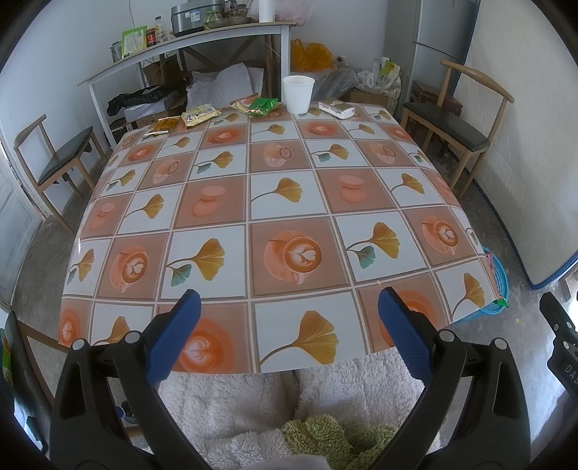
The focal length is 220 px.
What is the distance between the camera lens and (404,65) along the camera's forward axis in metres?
1.257

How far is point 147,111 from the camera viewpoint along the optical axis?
0.966 metres

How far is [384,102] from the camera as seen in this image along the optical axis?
4.271 ft

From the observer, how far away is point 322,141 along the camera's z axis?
15.41 inches

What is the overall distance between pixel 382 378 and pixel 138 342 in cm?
21.1

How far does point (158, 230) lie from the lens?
0.834ft

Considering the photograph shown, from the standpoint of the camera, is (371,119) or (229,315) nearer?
(229,315)

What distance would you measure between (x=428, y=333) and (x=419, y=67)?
76.48 inches

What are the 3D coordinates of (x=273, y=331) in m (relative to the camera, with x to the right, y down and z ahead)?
(-0.015, 0.089, 0.181)

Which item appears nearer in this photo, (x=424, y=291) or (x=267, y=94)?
(x=424, y=291)

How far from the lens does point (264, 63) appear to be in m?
1.288

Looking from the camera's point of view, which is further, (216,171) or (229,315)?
(216,171)

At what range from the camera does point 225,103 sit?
49.48 inches

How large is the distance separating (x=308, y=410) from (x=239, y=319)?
13.8 centimetres

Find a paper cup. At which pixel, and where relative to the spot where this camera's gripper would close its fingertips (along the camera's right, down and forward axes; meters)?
[297, 93], offset (0.017, -0.344, 0.305)

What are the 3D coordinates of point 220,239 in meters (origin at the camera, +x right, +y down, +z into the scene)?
(-0.080, 0.010, 0.247)

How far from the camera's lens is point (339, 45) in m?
1.505

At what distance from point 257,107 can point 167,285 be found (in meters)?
0.406
